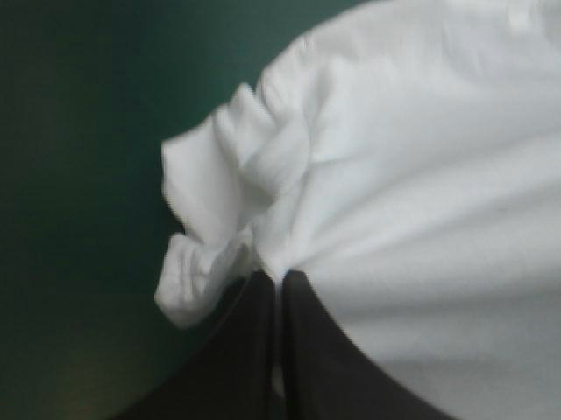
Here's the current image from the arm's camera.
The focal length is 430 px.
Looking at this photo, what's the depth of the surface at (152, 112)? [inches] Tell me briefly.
Depth: 12.4 inches.

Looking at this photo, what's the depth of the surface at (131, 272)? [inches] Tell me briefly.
Depth: 11.6 inches.

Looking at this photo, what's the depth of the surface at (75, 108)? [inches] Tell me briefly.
Depth: 12.5 inches.

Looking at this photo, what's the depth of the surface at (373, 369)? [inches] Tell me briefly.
Depth: 2.9 inches.

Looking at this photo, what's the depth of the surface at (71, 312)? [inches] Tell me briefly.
Depth: 11.4 inches.

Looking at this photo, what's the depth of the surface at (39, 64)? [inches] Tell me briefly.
Depth: 12.8 inches.

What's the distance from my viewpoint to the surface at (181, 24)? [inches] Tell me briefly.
I'd estimate 12.9 inches.

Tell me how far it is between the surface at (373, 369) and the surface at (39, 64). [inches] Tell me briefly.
Roughly 13.3 inches in a straight line.

